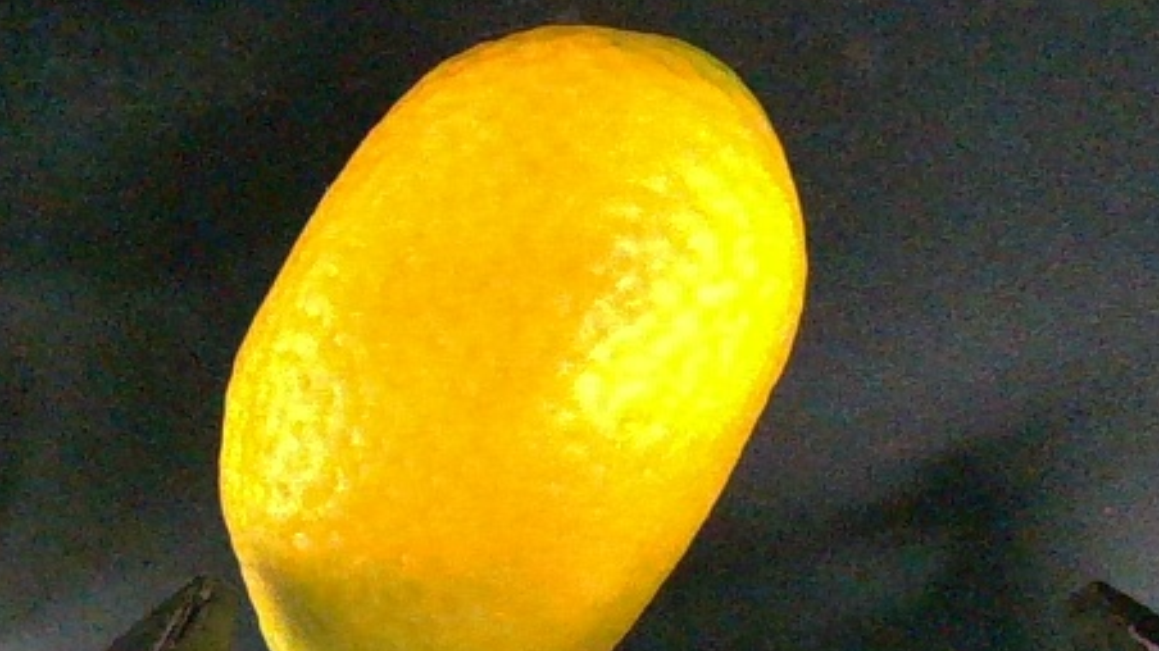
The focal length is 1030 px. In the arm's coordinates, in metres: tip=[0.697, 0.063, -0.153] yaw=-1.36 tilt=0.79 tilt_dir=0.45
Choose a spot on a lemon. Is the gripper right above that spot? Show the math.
Lemon: at (516, 380)
Where the gripper would land: (634, 617)
Error right in the picture ~ -0.008 m
Error up in the picture ~ 0.020 m
Picture right, in the arm's axes = (cos(yaw), sin(yaw)) = (cos(-1.36), sin(-1.36)) = (0.209, -0.978)
Picture up, in the arm's axes = (-sin(yaw), cos(yaw)) = (0.978, 0.209)
Move = error right * picture right + error up * picture up = -0.008 * (0.209, -0.978) + 0.020 * (0.978, 0.209) = (0.018, 0.012) m
Goal = tip + move = (0.697, 0.063) + (0.018, 0.012) = (0.715, 0.075) m
Length of the move = sqrt(0.018**2 + 0.012**2) = 0.022 m
Lined up (within 0.02 m)? 0.022 >= 0.02, so no
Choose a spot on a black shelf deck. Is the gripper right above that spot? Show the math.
Black shelf deck: at (965, 147)
Where the gripper would land: (634, 617)
Error right in the picture ~ 0.040 m
Error up in the picture ~ 0.061 m
Picture right, in the arm's axes = (cos(yaw), sin(yaw)) = (cos(-1.36), sin(-1.36)) = (0.209, -0.978)
Picture up, in the arm's axes = (-sin(yaw), cos(yaw)) = (0.978, 0.209)
Move = error right * picture right + error up * picture up = 0.040 * (0.209, -0.978) + 0.061 * (0.978, 0.209) = (0.068, -0.026) m
Goal = tip + move = (0.697, 0.063) + (0.068, -0.026) = (0.765, 0.037) m
Length of the move = sqrt(0.068**2 + (-0.026)**2) = 0.073 m
Lined up (within 0.02 m)? 0.073 >= 0.02, so no
